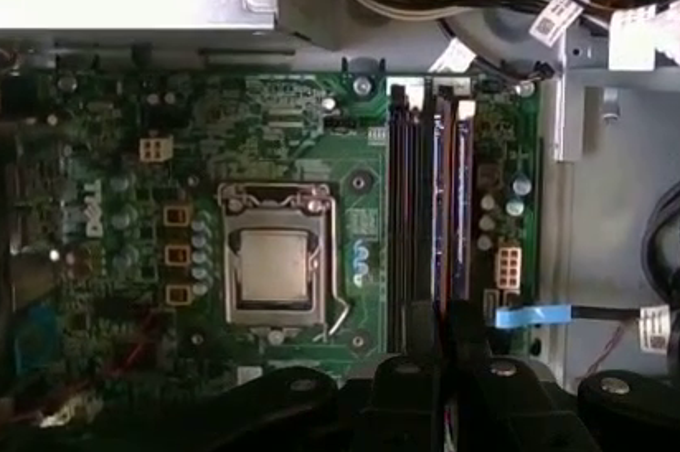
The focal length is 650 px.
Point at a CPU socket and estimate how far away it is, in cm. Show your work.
Position in the image: (279, 226)
Endpoints: (278, 183), (278, 327)
Span in the image = 327 - 183 = 144 px
True span ≈ 6.6 cm
Distance = focal length · true span / span in the image = 650 · 6.6 / 144 = 29.8 cm
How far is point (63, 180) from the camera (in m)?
0.30
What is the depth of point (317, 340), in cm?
30.3
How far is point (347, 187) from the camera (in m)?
0.30
